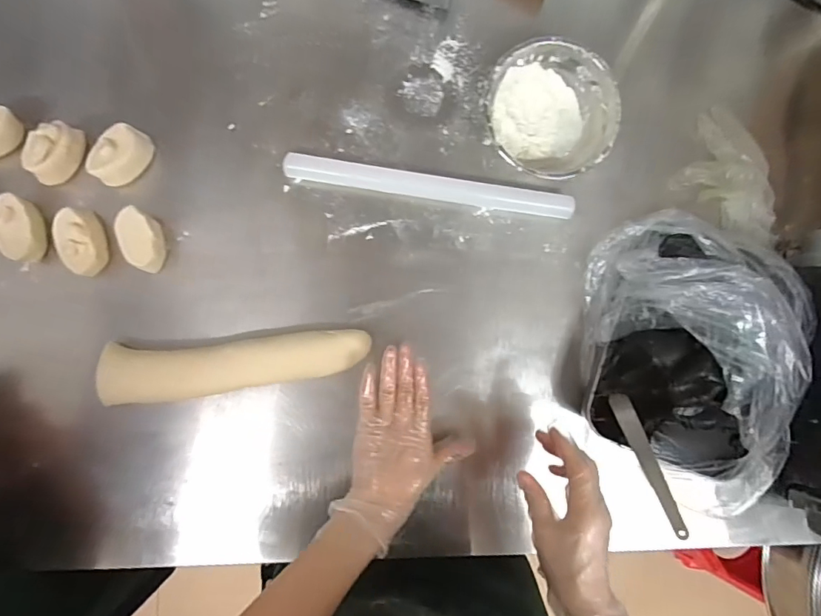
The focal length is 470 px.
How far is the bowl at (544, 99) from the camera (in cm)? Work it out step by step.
Endpoints: (552, 36), (552, 179)
Physical size ≈ 16.1 cm
Size in the image = 179 - 36 = 143 px
Depth = focal length · physical size / size in the image = 470 · 16.1 / 143 = 52.9 cm
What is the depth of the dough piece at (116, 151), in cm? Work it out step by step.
Endpoints: (138, 129), (102, 183)
Physical size ≈ 6.8 cm
Size in the image = √((138 - 102)² + (183 - 129)²) = 65 px
Depth = focal length · physical size / size in the image = 470 · 6.8 / 65 = 49.2 cm
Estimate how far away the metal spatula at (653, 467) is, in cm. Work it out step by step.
Endpoints: (614, 393), (687, 538)
Physical size ≈ 17.1 cm
Size in the image = √((687 - 614)² + (538 - 393)²) = 162 px
Depth = focal length · physical size / size in the image = 470 · 17.1 / 162 = 49.6 cm
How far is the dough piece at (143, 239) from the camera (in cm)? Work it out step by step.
Endpoints: (137, 207), (137, 268)
Physical size ≈ 6.4 cm
Size in the image = 268 - 207 = 61 px
Depth = focal length · physical size / size in the image = 470 · 6.4 / 61 = 49.3 cm
